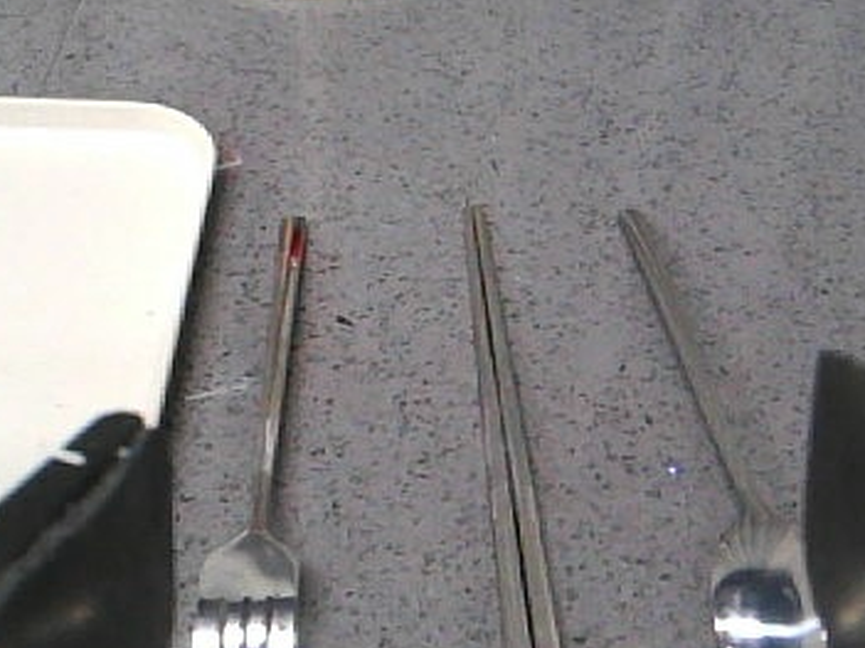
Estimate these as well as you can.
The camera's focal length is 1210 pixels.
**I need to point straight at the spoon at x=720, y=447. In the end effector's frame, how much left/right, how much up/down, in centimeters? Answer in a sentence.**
Aligning the claw with the spoon at x=720, y=447 in the end effector's frame takes 6.7 cm right and 13.0 cm down.

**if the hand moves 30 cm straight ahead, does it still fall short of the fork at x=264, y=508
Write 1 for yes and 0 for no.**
0

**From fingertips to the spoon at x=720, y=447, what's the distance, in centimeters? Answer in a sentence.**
The separation between the fingertips and the spoon at x=720, y=447 measures 24.9 cm.

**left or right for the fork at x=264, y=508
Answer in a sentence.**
In the photo, the fork at x=264, y=508 is found to the left of the gripper.

